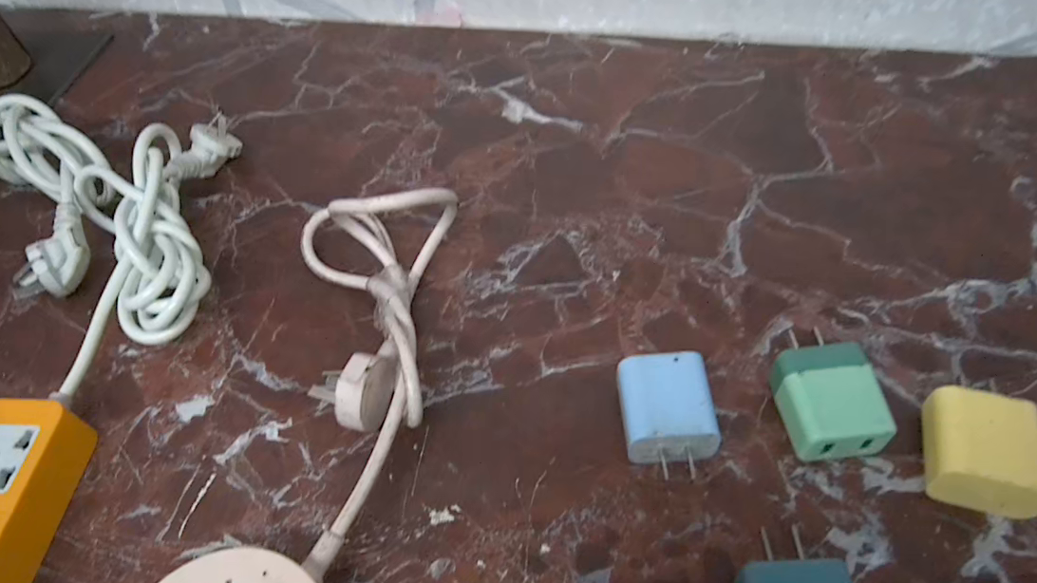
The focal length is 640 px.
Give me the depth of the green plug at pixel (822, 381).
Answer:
Somewhere near 30.3 centimetres.
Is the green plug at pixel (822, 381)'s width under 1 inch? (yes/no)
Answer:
no
